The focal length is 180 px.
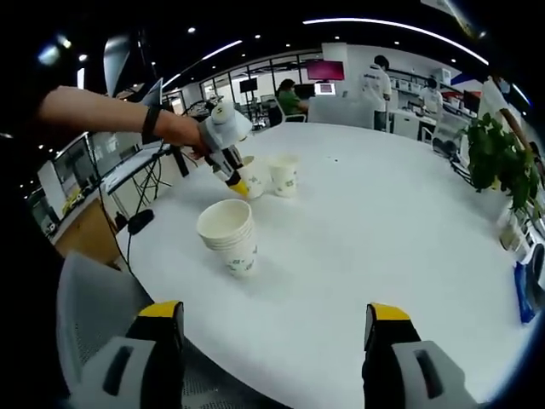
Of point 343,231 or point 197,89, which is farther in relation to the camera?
point 197,89

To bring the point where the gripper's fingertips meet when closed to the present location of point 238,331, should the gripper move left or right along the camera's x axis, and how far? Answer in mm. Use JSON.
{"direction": "left", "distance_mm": 59}

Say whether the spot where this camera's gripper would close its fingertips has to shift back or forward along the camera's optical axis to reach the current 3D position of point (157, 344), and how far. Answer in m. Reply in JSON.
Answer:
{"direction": "back", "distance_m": 0.074}

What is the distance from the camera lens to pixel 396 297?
19.7 centimetres

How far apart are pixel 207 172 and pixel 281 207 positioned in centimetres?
37.6

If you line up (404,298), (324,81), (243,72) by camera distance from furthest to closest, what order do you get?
1. (243,72)
2. (324,81)
3. (404,298)

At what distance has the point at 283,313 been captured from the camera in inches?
8.52

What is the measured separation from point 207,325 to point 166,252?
199 mm

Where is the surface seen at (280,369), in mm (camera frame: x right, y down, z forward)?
(8, 183, 157)

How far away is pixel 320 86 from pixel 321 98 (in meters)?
1.983

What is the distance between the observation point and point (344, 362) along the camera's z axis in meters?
0.150

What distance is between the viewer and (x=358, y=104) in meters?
0.833

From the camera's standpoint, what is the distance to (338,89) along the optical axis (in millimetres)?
2325

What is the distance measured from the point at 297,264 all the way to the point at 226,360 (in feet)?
0.598

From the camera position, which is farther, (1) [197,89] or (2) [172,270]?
(1) [197,89]

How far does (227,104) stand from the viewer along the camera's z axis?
232 millimetres

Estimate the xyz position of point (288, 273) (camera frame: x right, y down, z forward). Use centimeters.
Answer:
(2.2, 8.8, 26.5)

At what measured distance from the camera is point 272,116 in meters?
3.687

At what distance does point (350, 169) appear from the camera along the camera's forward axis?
19.59 inches

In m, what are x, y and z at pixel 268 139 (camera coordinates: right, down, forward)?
(-0.027, -0.387, 0.842)

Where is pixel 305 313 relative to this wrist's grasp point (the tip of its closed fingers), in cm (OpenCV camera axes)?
(3.0, 7.5, 8.4)

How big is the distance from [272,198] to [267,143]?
1.509ft

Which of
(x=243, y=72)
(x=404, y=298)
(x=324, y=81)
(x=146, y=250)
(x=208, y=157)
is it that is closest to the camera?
(x=404, y=298)

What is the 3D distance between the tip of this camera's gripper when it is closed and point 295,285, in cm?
13.1

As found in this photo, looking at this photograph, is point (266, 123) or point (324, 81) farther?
point (266, 123)

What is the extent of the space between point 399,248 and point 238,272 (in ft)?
0.917

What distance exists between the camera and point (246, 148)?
76.7 cm
